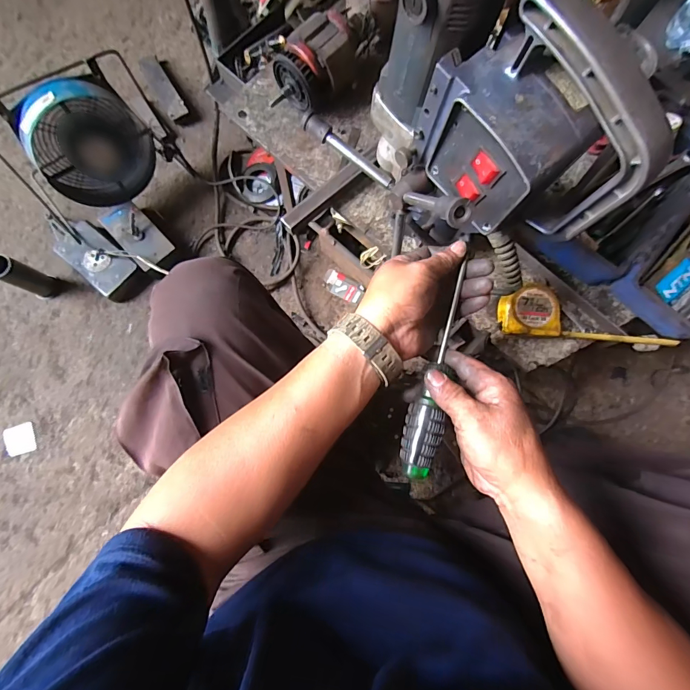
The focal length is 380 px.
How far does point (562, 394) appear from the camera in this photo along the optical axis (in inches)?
31.57

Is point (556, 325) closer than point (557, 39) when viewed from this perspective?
No

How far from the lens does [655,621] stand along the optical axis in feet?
0.886

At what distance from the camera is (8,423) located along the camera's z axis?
0.756m

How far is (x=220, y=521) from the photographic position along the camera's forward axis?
27.6 cm

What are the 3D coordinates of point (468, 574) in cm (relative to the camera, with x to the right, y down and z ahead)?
(11.8, 22.0, 36.3)

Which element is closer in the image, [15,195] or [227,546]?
[227,546]

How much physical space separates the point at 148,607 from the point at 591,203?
1.430 feet

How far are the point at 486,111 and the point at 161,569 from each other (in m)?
0.396

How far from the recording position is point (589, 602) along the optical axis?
0.908ft

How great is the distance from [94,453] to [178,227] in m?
0.498

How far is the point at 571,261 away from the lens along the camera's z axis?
0.521 metres

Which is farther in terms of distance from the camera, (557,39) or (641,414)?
(641,414)

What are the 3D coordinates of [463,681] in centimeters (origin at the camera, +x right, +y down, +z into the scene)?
(7.6, 21.5, 24.3)

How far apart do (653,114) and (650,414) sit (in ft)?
2.594

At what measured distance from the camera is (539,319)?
0.505 m

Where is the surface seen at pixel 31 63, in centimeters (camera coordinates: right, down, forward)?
(-72.8, -65.4, 88.2)

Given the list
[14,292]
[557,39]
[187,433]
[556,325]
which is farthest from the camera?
[14,292]

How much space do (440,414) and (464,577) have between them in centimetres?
15.7

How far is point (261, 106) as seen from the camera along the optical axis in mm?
577

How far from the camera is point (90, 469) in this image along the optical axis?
750 mm

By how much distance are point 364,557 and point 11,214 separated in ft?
3.325

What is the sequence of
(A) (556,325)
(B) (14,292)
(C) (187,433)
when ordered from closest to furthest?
(C) (187,433) → (A) (556,325) → (B) (14,292)
